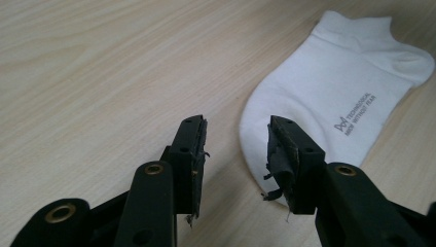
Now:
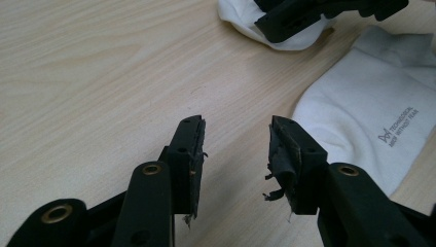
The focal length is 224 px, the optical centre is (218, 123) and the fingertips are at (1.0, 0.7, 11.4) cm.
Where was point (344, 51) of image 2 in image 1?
[303, 40]
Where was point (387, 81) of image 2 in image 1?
[345, 68]
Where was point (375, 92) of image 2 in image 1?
[333, 80]
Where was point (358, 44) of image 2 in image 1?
[316, 31]
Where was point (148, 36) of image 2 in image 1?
[95, 35]
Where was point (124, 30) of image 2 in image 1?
[70, 30]
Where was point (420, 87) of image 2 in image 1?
[378, 73]
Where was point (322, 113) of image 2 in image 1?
[275, 106]
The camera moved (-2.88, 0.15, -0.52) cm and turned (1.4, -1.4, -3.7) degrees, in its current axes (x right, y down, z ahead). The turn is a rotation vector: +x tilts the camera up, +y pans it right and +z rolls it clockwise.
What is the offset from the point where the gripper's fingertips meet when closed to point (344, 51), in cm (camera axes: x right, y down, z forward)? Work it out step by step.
Match in image 1: (303, 40)
Lens distortion: small
With the camera's turn undone = (303, 40) rotated by (-1.4, 1.4, 3.7) degrees = (314, 51)
Disparity in x = 314 - 344 = -30 px
Pixels from centre = 314 - 218 = 96 px
Depth = (focal length * move right - pixels from centre * move ahead) / disparity = (224 * (-2.88) - 96 * (-0.52)) / (-30) = (-645.12 - (-49.92)) / (-30) = -595.2 / (-30) = 19.8 cm
Right of the camera ~ 11.3 cm
Down from the camera ~ -6.4 cm
Offset = (right, down, depth) - fingertips = (11.3, -6.4, 19.8) - (1.0, 0.7, 11.4) = (10.3, -7.1, 8.4) cm
Is that point where the fingertips would close? no
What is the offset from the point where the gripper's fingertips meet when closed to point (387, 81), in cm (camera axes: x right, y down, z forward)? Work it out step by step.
Match in image 1: (345, 68)
Lens distortion: small
With the camera's turn undone = (345, 68) rotated by (-1.4, 1.4, 3.7) degrees = (355, 82)
Disparity in x = 355 - 387 = -32 px
Pixels from centre = 355 - 218 = 137 px
Depth = (focal length * move right - pixels from centre * move ahead) / disparity = (224 * (-2.88) - 137 * (-0.52)) / (-32) = (-645.12 - (-71.24)) / (-32) = -573.88 / (-32) = 17.9 cm
Right of the camera ~ 13.7 cm
Down from the camera ~ -3.4 cm
Offset = (right, down, depth) - fingertips = (13.7, -3.4, 17.9) - (1.0, 0.7, 11.4) = (12.7, -4.1, 6.5) cm
Is that point where the fingertips would close? no
